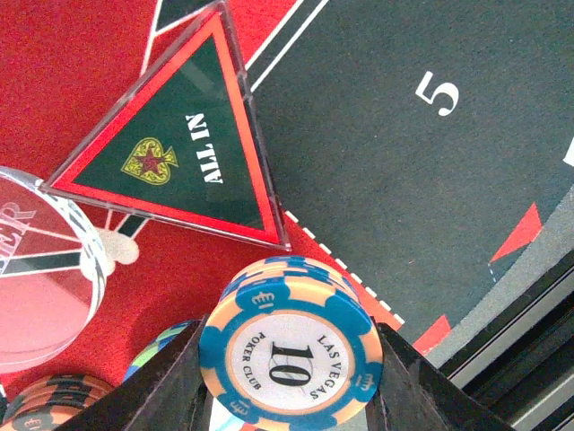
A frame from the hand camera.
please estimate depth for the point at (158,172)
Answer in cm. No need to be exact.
9

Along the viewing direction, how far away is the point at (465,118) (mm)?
107

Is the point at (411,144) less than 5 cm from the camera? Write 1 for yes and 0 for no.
0

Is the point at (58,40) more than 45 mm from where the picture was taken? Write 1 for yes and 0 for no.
1

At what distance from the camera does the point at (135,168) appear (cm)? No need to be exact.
9

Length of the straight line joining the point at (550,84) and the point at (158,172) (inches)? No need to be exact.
5

